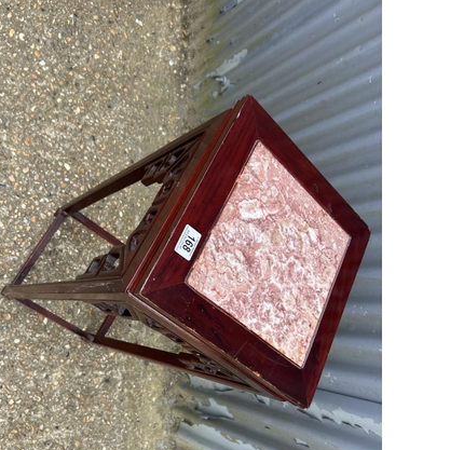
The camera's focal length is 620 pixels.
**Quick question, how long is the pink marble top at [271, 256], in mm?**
Around 297 millimetres.

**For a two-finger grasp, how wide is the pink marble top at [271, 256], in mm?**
Around 210 millimetres.

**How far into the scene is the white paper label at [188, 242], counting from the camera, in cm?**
Around 79 centimetres.

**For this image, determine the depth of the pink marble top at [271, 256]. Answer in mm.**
Around 844 millimetres.

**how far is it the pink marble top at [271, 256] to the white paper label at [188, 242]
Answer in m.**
Around 0.13 metres.

